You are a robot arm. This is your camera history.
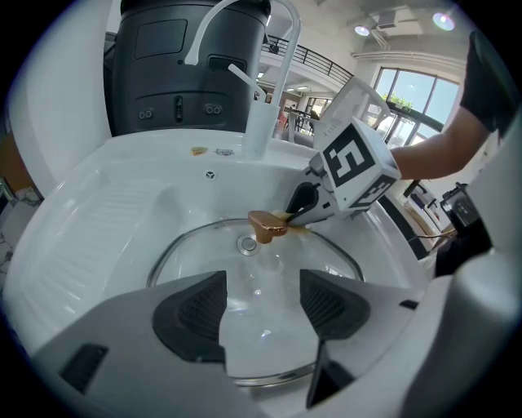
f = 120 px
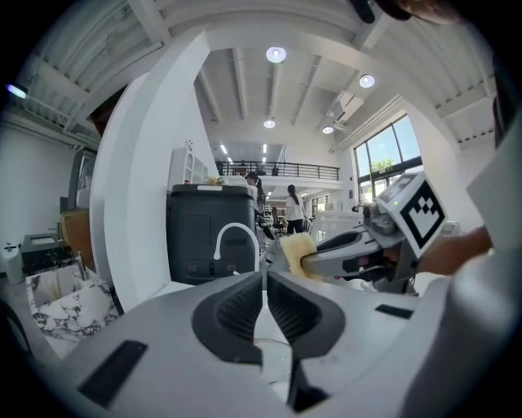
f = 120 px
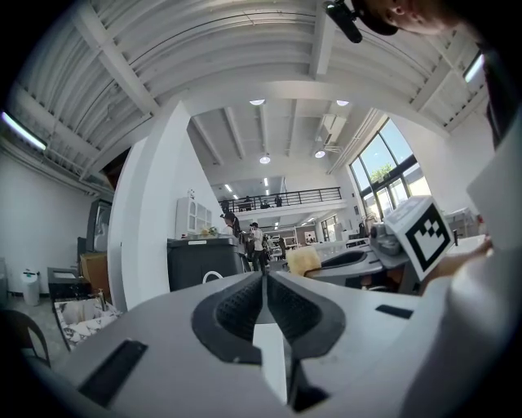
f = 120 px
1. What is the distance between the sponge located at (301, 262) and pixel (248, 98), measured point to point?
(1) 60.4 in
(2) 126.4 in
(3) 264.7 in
1
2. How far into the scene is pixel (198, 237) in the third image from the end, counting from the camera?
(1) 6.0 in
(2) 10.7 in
2
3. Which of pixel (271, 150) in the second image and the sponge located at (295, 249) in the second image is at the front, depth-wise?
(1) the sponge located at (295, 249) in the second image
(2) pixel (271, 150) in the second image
1
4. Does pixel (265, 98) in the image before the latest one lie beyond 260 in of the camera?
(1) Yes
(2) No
2
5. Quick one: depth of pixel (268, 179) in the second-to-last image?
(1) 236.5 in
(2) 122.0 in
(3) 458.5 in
1
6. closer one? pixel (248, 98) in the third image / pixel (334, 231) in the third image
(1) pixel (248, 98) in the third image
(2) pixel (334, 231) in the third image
1
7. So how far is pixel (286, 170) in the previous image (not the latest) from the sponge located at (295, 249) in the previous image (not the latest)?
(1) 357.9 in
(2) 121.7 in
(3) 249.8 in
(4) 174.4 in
3
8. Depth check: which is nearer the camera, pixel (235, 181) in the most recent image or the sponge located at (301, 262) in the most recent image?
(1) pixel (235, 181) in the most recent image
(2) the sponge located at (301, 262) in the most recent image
2
